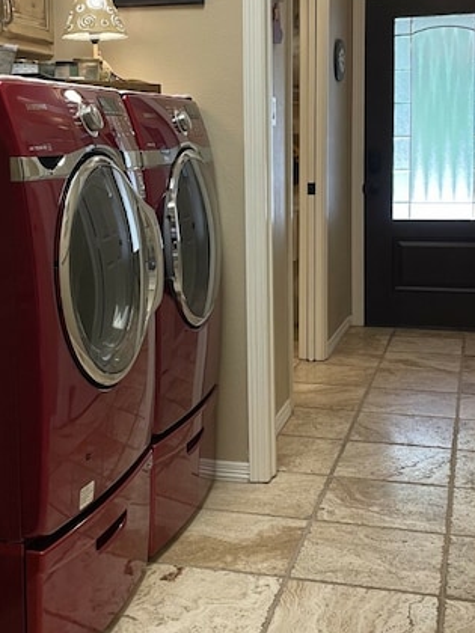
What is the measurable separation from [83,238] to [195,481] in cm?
123

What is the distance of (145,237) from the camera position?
2.33m

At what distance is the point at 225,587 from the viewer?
2.57 m

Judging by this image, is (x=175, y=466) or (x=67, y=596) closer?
(x=67, y=596)

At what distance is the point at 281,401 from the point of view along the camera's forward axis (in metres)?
3.78

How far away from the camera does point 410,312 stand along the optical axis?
19.3ft

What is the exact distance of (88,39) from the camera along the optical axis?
3042 mm

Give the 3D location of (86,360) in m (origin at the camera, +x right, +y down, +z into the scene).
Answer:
(-0.34, 0.10, 2.03)

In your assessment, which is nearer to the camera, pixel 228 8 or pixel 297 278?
pixel 228 8

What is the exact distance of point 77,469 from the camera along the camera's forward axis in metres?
2.05

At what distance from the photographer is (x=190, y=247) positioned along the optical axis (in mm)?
2816

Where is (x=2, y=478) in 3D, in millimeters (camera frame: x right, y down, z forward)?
(-495, 338, 1926)

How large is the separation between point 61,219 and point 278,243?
1.65 m

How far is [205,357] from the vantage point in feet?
9.79

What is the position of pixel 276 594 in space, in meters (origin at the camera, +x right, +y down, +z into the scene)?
(0.10, 0.75, 2.53)

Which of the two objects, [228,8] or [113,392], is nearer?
[113,392]

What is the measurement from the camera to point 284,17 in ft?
11.7

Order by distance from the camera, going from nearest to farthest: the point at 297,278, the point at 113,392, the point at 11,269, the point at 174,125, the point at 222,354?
1. the point at 11,269
2. the point at 113,392
3. the point at 174,125
4. the point at 222,354
5. the point at 297,278

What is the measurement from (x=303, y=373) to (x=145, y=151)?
8.24ft

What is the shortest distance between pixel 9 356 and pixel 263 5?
1.71 meters

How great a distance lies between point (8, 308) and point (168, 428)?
3.24ft

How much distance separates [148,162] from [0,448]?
940mm

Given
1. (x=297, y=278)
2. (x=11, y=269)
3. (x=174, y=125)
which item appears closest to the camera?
(x=11, y=269)
